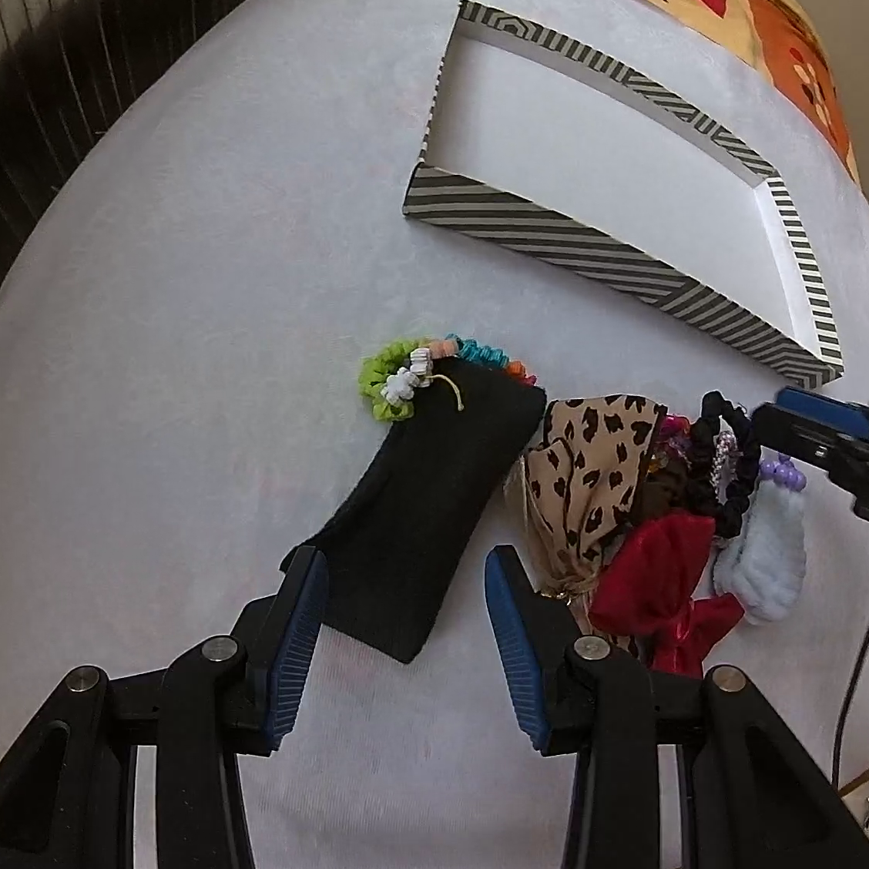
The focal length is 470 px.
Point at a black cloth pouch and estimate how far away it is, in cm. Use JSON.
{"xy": [392, 544], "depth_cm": 14.8}
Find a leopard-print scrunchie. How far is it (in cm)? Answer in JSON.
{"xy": [572, 488], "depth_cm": 16.3}
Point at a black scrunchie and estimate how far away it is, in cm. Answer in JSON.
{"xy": [700, 495], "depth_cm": 18.0}
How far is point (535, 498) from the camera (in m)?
0.16
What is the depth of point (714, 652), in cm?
19.6
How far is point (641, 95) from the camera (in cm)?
28.3
